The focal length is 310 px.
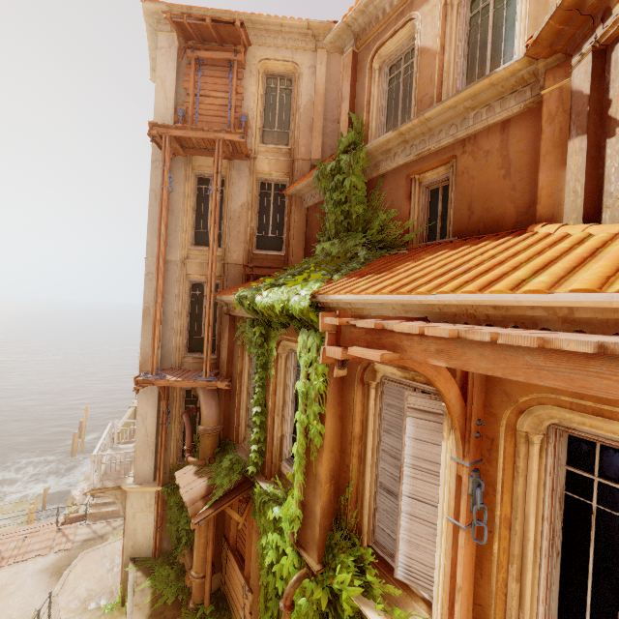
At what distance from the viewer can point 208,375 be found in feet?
30.7

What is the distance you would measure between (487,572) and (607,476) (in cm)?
154

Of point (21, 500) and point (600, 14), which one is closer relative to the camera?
point (600, 14)

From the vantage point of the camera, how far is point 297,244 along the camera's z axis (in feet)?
36.1

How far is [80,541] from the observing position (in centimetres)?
1394

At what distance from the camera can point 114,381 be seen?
6719 cm

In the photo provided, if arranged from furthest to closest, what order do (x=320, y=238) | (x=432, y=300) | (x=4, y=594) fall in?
(x=4, y=594) → (x=320, y=238) → (x=432, y=300)

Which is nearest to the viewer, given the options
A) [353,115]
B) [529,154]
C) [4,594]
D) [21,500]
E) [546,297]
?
[546,297]

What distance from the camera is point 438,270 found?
4.18 metres

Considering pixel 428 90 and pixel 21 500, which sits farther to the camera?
pixel 21 500

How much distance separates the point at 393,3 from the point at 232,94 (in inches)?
218

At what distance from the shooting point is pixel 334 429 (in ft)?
17.1

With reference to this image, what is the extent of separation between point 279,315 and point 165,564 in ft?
33.3

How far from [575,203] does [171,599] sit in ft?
44.1

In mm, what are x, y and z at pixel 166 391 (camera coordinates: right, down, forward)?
(-4822, 2762, 10461)

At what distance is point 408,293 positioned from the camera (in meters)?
3.48

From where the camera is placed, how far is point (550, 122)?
471cm

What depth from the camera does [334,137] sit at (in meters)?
11.1

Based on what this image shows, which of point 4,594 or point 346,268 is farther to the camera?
point 4,594

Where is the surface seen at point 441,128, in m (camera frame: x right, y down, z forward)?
(2.74, -3.76, 6.42)

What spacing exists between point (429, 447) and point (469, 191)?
190 inches

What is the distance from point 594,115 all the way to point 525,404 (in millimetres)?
3842

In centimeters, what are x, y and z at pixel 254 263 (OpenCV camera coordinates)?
(-196, -165, 1109)
